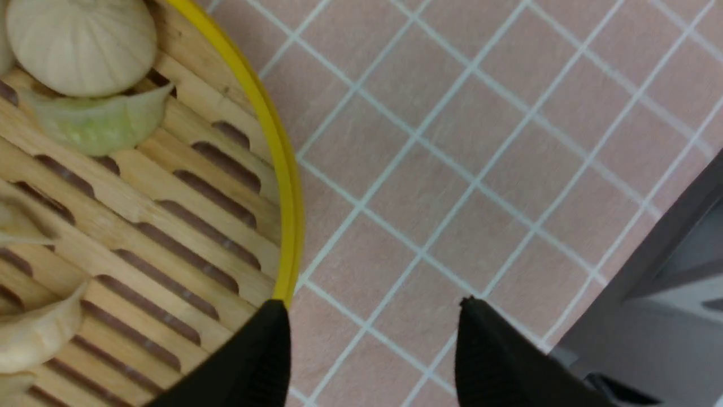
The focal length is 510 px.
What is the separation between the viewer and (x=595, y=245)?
0.260 metres

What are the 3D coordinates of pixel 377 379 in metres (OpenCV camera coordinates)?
(0.006, 0.082, 0.246)

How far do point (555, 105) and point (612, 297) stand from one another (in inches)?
4.13

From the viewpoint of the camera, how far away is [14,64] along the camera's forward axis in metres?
0.212

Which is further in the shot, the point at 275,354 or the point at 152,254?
the point at 152,254

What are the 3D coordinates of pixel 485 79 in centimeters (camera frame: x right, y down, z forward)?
(6.1, -6.5, 25.5)

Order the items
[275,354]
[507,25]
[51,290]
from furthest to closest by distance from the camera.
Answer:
[507,25] > [51,290] > [275,354]

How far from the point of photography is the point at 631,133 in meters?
0.264

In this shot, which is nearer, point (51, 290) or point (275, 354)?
point (275, 354)

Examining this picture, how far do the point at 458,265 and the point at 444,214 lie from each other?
26 mm

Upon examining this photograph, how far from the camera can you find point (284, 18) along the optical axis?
243mm

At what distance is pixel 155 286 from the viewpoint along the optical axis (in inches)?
8.45

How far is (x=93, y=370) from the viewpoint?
211mm

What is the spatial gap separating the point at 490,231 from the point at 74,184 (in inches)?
7.47

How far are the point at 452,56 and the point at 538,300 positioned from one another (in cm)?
12.9

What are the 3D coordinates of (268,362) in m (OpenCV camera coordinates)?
(-0.017, 0.028, 0.093)

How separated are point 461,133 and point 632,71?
0.097 metres

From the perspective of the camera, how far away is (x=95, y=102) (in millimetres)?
194

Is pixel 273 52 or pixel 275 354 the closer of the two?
pixel 275 354

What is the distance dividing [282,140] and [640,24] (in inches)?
7.86

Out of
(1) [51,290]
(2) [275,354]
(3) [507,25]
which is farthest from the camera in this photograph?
(3) [507,25]

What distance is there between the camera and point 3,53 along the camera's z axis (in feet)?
0.665

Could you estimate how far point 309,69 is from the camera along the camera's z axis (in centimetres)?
24.4
